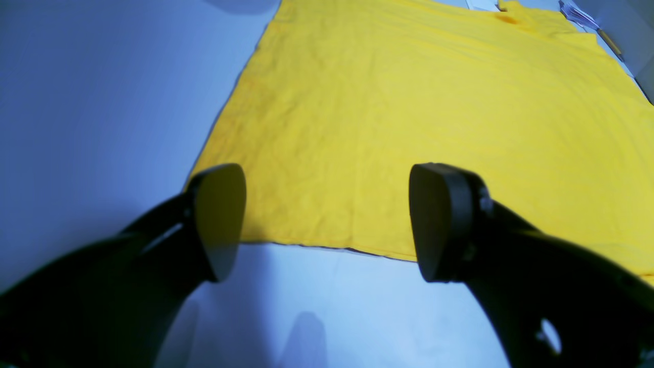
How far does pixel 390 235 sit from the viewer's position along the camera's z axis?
0.676ft

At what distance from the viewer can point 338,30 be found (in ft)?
1.133

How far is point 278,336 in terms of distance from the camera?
16.3cm

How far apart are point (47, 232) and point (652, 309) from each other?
10.56 inches

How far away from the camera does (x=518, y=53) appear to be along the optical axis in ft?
1.244

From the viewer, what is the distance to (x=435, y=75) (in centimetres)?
32.3

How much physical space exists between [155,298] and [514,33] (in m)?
0.529

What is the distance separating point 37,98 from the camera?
231 millimetres

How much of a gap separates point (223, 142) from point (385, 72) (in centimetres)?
19.4

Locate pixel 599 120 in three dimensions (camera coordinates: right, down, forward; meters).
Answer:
(0.312, -0.077, 0.319)

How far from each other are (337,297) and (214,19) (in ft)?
1.122

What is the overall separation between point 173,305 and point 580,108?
1.448 feet

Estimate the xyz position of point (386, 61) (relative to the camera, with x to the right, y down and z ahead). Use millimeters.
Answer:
(63, -147, 325)

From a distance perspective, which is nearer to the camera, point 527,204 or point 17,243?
point 17,243

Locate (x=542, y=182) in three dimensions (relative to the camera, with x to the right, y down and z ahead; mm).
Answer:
(195, -4, 256)

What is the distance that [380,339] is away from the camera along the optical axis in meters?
0.170

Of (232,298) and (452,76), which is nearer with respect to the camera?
(232,298)

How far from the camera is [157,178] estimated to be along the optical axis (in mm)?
207

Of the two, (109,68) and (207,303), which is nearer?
(207,303)

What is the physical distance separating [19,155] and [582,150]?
0.502m

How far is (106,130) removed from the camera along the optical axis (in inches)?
8.79
